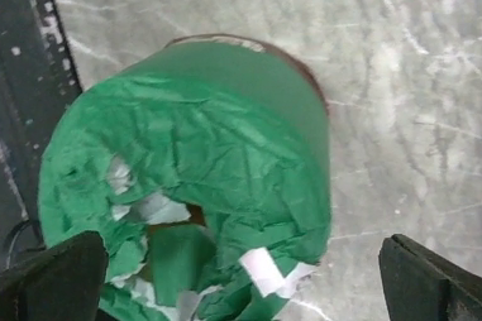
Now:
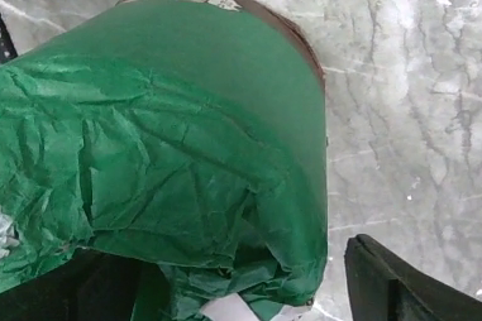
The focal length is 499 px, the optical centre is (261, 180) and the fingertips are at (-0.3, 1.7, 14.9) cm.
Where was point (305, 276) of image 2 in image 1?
[314, 238]
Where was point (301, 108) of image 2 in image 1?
[313, 123]
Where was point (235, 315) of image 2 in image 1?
[264, 267]
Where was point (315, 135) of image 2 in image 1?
[322, 146]
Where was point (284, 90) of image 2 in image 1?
[300, 108]
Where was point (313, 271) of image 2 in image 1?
[320, 235]
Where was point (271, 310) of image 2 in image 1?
[289, 265]
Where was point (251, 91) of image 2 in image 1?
[278, 104]
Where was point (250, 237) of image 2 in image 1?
[277, 203]
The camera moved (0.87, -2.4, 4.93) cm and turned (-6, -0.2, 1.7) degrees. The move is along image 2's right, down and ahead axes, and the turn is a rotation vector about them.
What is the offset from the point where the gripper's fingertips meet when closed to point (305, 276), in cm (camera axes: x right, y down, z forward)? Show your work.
Same point in image 1: (314, 238)
Lens distortion: small
Corrected for the turn = (314, 238) rotated by (6, 0.2, -1.7) degrees = (316, 184)
Parallax in y = 184 − 276 = -92 px
Pixels from centre = 184 − 180 = 4 px
Depth = (focal length × move down − pixels from centre × move ahead) / parallax = (499 × (-2.4) − 4 × 4.93) / (-92) = (-1197.6 − 19.72) / (-92) = -1217.32 / (-92) = 13.2 cm
Right of the camera = (x − centre x) × depth / focal length = (305 − 261) × 13.2 / 499 = 1.2 cm
Down from the camera = (y − centre y) × depth / focal length = (276 − 180) × 13.2 / 499 = 2.5 cm
From the fingertips = (right, down, depth) − fingertips = (1.2, 2.5, 13.2) − (-0.3, 1.7, 14.9) = (1.5, 0.8, -1.7) cm
Would closing now pinch that exact spot? yes
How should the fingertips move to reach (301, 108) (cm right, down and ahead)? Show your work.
Same point in image 1: (313, 123)
Lens distortion: small
Corrected for the turn = (313, 123) rotated by (6, 0.2, -1.7) degrees = (313, 68)
Parallax in y = 68 − 108 = -40 px
Pixels from centre = 68 − 180 = -112 px
Depth = (focal length × move down − pixels from centre × move ahead) / parallax = (499 × (-2.4) − (-112) × 4.93) / (-40) = (-1197.6 − (-552.16)) / (-40) = -645.44 / (-40) = 16.1 cm
Right of the camera = (x − centre x) × depth / focal length = (301 − 261) × 16.1 / 499 = 1.3 cm
Down from the camera = (y − centre y) × depth / focal length = (108 − 180) × 16.1 / 499 = -2.3 cm
From the fingertips = (right, down, depth) − fingertips = (1.3, -2.3, 16.1) − (-0.3, 1.7, 14.9) = (1.6, -4.0, 1.2) cm
Would closing now pinch that exact spot? no
